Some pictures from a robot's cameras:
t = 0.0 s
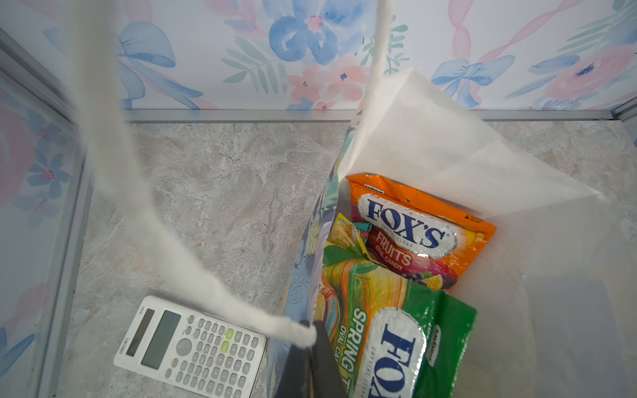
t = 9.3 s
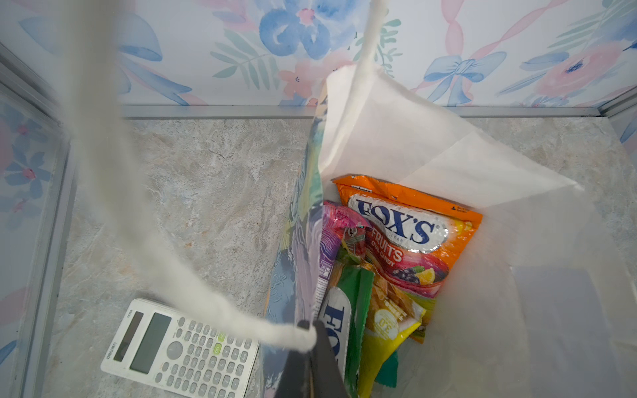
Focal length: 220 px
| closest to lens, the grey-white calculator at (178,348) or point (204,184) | The grey-white calculator at (178,348). |
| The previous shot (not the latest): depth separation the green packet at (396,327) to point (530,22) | 195 millimetres. |
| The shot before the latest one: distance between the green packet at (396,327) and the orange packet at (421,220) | 90 millimetres. |
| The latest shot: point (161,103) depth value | 386 millimetres. |
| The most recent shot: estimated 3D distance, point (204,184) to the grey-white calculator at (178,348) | 207 millimetres. |
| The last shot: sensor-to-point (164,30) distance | 285 millimetres. |
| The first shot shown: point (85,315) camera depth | 285 millimetres. |
